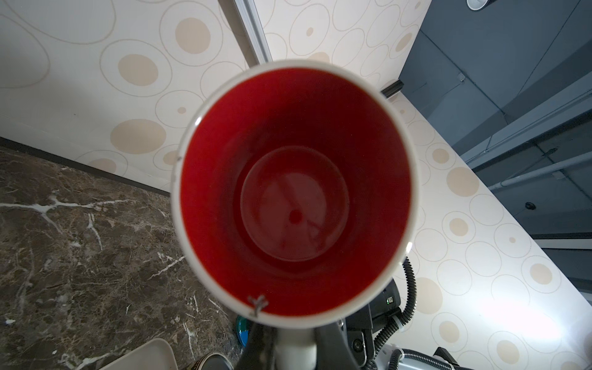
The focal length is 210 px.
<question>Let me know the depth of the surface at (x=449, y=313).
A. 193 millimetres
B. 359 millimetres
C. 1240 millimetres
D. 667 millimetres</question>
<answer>D</answer>
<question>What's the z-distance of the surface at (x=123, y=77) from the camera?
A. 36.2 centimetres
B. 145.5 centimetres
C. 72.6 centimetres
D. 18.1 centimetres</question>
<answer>A</answer>
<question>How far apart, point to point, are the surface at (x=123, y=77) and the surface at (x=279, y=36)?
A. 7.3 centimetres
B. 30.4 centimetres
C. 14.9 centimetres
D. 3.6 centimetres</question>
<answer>B</answer>
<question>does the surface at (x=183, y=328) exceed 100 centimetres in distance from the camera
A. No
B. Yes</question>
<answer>A</answer>
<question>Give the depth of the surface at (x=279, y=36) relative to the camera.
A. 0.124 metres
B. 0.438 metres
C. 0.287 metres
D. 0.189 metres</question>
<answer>B</answer>
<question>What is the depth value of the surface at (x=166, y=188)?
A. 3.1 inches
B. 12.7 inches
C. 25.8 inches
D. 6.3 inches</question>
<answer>C</answer>
